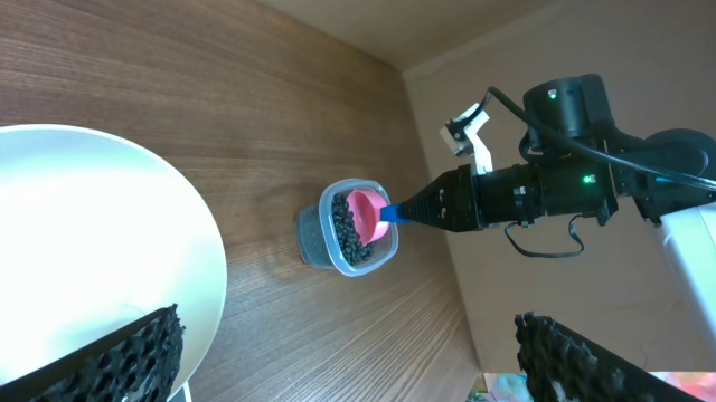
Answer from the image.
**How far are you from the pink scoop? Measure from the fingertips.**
0.384 m

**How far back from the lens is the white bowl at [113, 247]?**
0.262 m

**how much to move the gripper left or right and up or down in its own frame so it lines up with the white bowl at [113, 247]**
0.178 m to the left, then 0.072 m down

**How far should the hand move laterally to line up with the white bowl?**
0.178 m to the left

